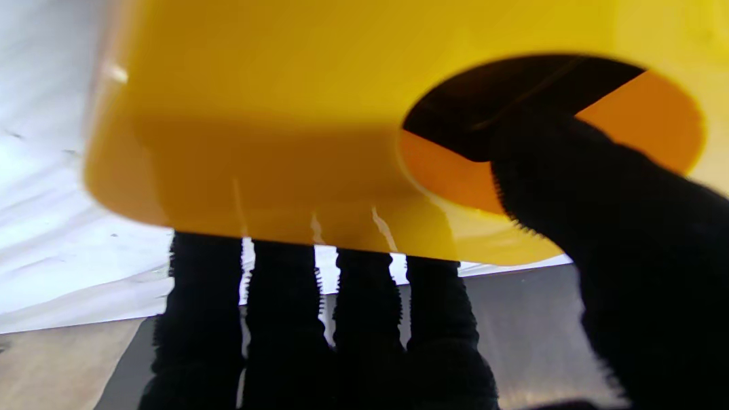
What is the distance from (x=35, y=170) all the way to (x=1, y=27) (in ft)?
0.262

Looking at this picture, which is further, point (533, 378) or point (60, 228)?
point (533, 378)

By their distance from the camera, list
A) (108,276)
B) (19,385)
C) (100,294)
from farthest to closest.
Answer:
(19,385) > (100,294) > (108,276)

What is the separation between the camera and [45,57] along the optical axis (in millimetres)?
118

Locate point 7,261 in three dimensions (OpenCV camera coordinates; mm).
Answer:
(-235, 37, 236)

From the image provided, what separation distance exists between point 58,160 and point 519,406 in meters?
0.478

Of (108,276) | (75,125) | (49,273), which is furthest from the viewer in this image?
(108,276)

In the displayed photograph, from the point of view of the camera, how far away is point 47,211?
19.4cm

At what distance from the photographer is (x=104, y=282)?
29.6cm

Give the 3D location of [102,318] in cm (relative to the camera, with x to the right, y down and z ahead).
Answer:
(-27.7, 11.9, 38.3)

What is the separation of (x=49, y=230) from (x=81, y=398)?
25.6 cm

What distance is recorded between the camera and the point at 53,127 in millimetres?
144

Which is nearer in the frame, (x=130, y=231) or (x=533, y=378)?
(x=130, y=231)

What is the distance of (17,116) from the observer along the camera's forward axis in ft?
0.446

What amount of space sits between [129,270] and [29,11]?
0.747 ft

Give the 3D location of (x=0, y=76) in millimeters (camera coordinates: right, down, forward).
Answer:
(-122, -43, 120)

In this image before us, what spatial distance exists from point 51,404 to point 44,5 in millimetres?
421

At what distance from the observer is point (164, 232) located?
23.9cm

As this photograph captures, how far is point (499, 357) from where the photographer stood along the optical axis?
0.451 meters

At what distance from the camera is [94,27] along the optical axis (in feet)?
0.369

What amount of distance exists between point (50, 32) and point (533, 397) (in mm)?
516

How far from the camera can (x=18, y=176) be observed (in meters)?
0.166

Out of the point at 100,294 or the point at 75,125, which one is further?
the point at 100,294
